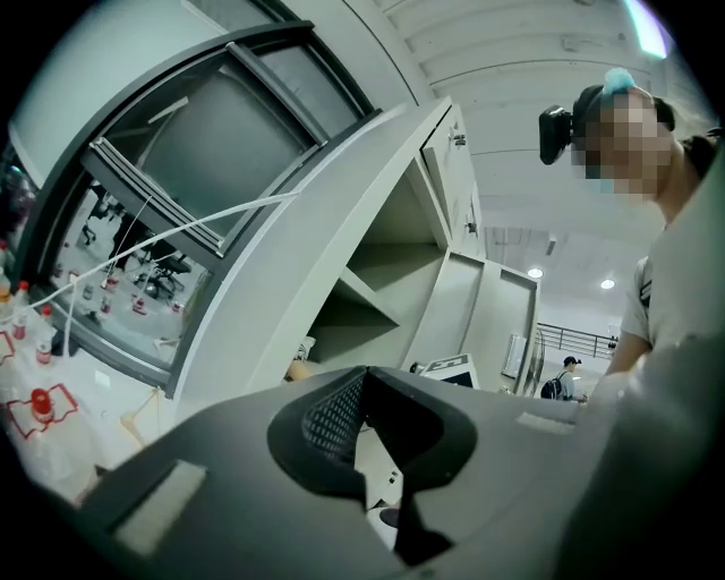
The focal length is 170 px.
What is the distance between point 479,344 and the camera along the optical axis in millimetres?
302

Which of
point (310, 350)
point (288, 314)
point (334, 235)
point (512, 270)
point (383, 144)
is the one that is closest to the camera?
point (288, 314)

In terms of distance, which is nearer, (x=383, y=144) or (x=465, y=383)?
(x=465, y=383)

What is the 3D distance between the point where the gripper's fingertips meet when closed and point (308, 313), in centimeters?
8.0

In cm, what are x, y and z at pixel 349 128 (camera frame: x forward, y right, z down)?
(85.6, -9.3, -101.8)

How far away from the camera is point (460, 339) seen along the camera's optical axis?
1.055 feet

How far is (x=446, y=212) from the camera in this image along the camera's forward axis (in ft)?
1.135

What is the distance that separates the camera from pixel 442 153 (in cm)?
27.1

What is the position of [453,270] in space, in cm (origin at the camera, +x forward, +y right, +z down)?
(39.2, 22.1, -4.2)

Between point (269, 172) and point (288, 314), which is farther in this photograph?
point (269, 172)

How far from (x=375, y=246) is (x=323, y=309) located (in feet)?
0.953

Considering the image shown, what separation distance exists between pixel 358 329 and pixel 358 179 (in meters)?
0.359

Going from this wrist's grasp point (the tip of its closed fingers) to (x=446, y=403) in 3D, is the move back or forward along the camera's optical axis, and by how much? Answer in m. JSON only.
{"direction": "back", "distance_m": 0.051}

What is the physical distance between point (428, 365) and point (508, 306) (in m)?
0.271

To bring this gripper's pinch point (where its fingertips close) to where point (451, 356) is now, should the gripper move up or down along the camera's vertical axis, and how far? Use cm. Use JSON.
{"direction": "down", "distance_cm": 8.8}

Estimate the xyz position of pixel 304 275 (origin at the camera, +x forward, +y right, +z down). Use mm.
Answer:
(152, -55, -11)

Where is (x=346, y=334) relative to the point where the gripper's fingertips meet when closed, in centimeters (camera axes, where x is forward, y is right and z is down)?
(36.1, -5.9, 8.1)

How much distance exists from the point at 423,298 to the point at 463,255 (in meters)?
0.148

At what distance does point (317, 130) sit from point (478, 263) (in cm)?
103.0

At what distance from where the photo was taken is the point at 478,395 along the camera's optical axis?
60 millimetres

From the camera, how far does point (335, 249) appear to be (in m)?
0.164

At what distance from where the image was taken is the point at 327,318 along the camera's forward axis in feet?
1.792

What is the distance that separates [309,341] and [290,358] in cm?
17.2

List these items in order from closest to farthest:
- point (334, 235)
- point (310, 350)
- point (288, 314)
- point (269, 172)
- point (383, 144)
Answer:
point (288, 314) < point (334, 235) < point (383, 144) < point (310, 350) < point (269, 172)

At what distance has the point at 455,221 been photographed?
1.345 feet

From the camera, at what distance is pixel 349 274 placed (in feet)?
0.849

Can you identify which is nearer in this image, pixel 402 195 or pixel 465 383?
pixel 465 383
